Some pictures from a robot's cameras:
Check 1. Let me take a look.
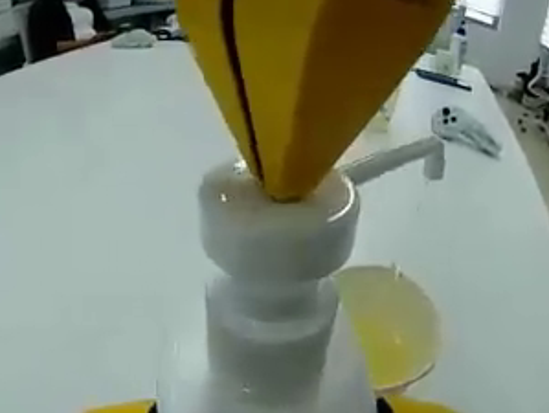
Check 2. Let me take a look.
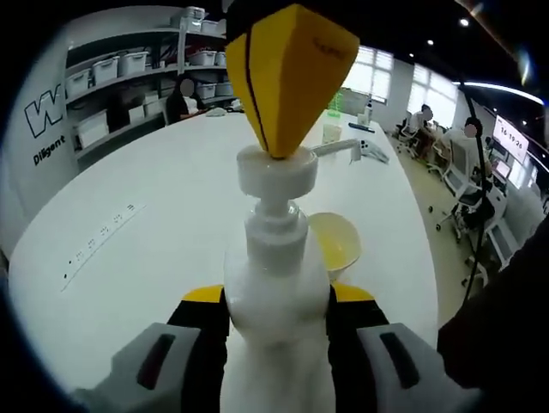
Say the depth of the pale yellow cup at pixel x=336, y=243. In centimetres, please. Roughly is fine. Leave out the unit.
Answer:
19
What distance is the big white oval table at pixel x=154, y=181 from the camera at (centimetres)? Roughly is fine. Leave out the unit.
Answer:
39
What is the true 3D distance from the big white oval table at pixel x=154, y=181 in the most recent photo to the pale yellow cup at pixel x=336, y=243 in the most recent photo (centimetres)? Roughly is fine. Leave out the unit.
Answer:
45
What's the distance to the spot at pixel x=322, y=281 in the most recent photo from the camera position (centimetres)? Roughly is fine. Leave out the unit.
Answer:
9
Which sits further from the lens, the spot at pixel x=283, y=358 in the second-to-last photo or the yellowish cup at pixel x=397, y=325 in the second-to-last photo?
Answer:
yellowish cup at pixel x=397, y=325 in the second-to-last photo
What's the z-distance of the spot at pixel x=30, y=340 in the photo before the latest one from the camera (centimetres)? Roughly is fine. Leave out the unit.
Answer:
23
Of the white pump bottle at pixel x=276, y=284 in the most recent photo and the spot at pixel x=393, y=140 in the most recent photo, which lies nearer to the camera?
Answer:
white pump bottle at pixel x=276, y=284 in the most recent photo
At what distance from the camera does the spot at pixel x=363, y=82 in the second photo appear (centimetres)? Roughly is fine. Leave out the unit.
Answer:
400
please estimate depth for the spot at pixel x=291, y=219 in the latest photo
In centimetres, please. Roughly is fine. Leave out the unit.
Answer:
8
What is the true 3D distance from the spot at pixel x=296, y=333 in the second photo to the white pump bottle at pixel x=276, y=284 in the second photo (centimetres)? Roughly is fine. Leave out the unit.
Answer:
4
